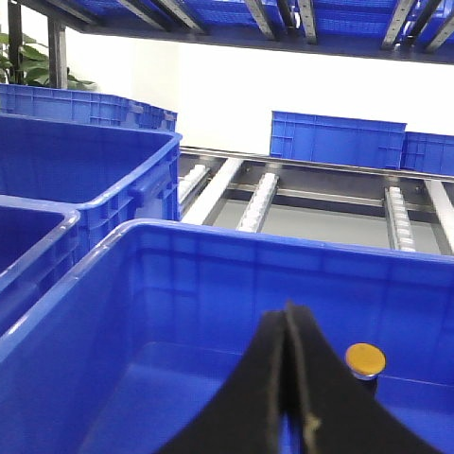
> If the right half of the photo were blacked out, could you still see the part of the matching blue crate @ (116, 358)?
yes
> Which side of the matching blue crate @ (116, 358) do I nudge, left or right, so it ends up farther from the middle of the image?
right
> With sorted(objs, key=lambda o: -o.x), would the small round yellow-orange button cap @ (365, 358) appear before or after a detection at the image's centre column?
before
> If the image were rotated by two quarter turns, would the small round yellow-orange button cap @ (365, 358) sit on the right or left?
left
